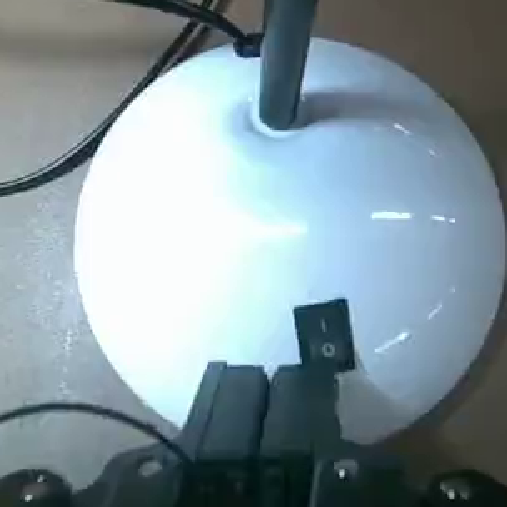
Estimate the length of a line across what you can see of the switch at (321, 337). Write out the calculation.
Real span ≈ 1.5 cm
Endpoints: (298, 341), (351, 334)
Span in the image = √((351 − 298)² + (341 − 334)²) = 53 px
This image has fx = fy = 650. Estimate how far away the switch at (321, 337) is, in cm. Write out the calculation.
Depth = focal length × real span / span in the image = 650 × 1.5 / 53 = 18.4 cm
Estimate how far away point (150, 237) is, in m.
0.200
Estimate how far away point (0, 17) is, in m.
0.231
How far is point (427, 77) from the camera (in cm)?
23.9
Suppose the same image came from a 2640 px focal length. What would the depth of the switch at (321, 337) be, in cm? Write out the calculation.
Depth = focal length × real span / span in the image = 2640 × 1.5 / 53 = 74.7 cm
